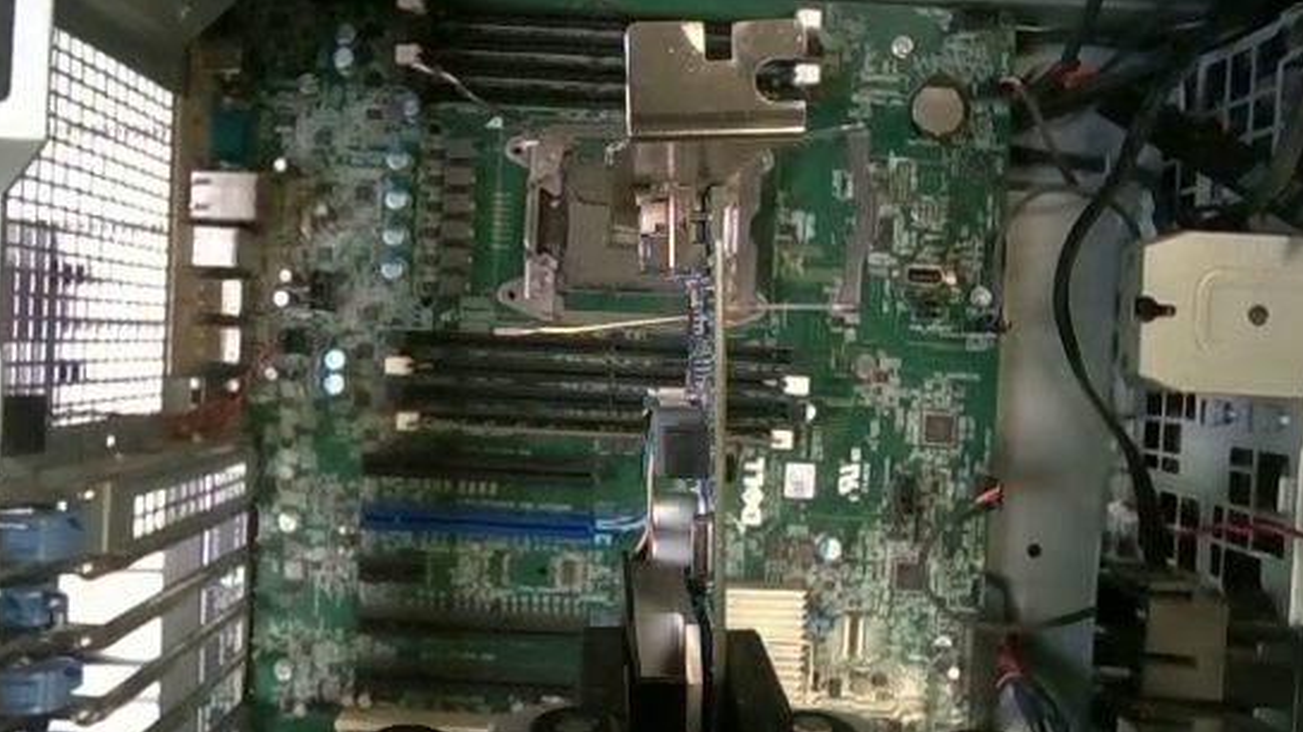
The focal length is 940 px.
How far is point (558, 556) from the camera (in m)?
0.364
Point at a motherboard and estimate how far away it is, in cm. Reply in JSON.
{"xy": [462, 336], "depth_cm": 35.7}
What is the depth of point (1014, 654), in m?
0.365
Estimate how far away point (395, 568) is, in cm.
36.3
